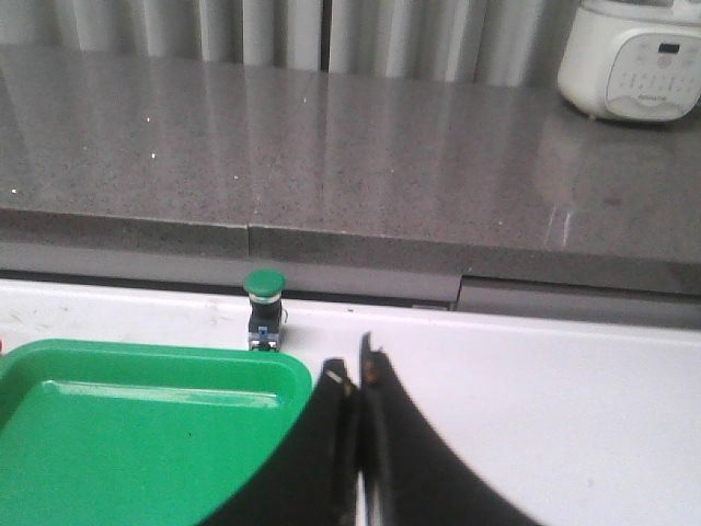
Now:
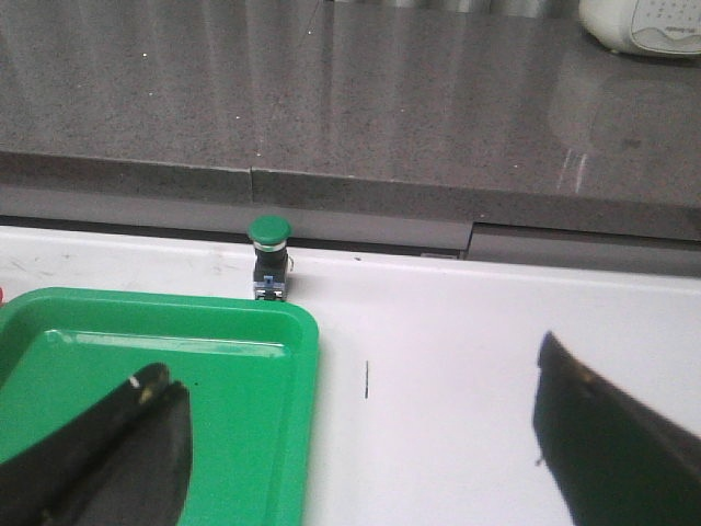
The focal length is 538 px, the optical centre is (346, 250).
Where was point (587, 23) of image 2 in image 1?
[566, 92]
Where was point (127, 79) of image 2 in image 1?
[131, 142]
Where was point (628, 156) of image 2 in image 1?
[607, 213]
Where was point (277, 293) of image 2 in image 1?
[271, 343]
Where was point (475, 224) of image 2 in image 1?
[464, 277]
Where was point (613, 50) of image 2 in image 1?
[591, 117]
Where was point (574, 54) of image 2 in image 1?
[554, 120]
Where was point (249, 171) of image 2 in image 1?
[246, 227]
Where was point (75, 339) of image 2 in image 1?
[70, 389]
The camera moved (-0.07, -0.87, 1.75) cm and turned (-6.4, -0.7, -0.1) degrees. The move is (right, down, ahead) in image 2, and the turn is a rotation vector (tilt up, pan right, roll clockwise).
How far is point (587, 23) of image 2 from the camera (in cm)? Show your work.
Same point in image 1: (566, 92)
Lens distortion: small
With the camera's turn undone = (566, 92) rotated by (6.4, 0.7, 0.1) degrees = (583, 24)
Shift in x = 583 − 587 = -4 px, too small to triangulate
Depth ≈ 87.8 cm
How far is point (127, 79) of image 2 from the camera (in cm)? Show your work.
Same point in image 1: (131, 142)
Lens distortion: small
With the camera's turn undone = (131, 142) rotated by (6.4, 0.7, 0.1) degrees = (133, 78)
Shift in x = 133 − 127 = 6 px, too small to triangulate
Depth ≈ 66.0 cm
